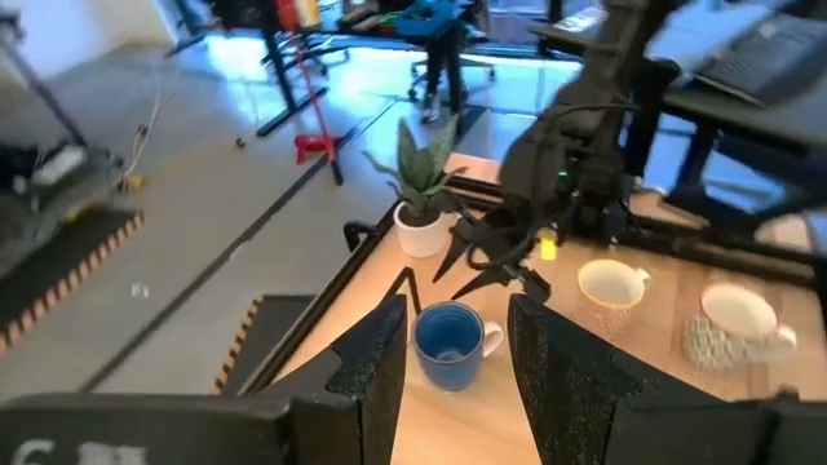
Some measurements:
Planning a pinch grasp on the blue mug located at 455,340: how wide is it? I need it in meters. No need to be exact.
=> 0.09
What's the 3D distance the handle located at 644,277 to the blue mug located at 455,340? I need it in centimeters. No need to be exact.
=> 28
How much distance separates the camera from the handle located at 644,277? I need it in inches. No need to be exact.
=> 23
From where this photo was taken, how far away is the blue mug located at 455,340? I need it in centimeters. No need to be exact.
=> 55
